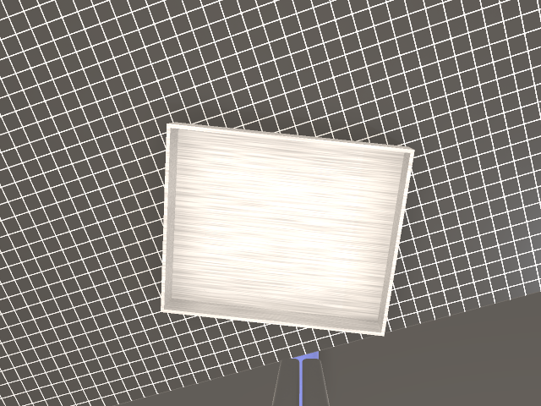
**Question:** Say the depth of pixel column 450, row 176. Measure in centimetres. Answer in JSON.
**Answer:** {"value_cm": 44.3}

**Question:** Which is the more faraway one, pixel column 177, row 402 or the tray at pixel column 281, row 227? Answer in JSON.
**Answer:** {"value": "pixel column 177, row 402"}

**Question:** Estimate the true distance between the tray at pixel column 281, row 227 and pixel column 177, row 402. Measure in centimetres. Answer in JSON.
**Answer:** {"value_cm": 88.8}

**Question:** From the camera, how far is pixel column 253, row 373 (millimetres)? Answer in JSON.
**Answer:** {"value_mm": 1165}

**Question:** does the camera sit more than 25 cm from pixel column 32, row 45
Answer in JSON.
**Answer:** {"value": true}

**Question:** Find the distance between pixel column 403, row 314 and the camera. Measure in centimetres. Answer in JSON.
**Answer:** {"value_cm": 48.3}

